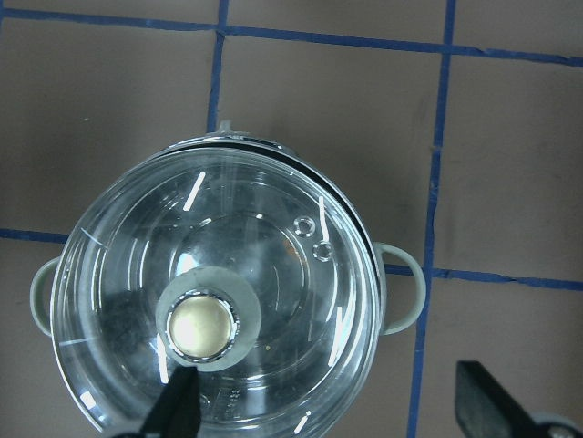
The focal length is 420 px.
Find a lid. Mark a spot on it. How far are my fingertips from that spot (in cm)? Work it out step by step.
Where the fingertips would meet: pixel (324, 371), depth ≈ 16.0 cm
Lid: pixel (195, 259), depth ≈ 39.5 cm
Forward = object depth - fingertip depth = 39.5 - 16.0 = 23.5 cm
Right of the fingertips ≈ -10.3 cm
Down from the fingertips ≈ -2.0 cm
Straight-line distance = √(forward² + right² + down²) = √(23.5² + (-10.3)² + (-2.0)²) = 25.7 cm
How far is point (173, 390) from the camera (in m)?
0.127
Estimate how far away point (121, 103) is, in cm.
45.5
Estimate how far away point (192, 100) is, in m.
0.454
